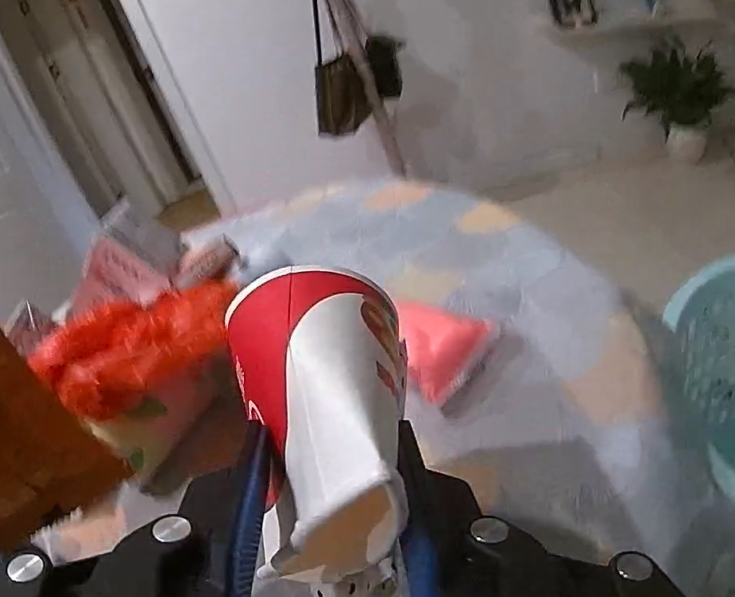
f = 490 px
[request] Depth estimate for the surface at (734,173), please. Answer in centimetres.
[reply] around 151.5 cm
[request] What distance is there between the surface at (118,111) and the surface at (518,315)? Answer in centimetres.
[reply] around 332.5 cm
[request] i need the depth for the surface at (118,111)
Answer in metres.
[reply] around 2.801 m
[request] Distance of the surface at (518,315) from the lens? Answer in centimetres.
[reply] around 25.5 cm
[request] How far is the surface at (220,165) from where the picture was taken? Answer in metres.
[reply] around 1.805 m
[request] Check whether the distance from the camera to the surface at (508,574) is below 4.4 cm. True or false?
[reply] false
